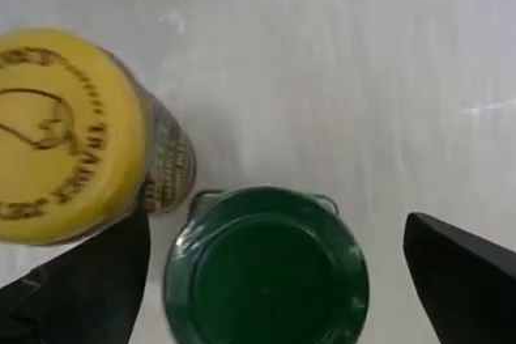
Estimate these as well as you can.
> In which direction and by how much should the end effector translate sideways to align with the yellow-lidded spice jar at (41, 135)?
Left by 0.054 meters
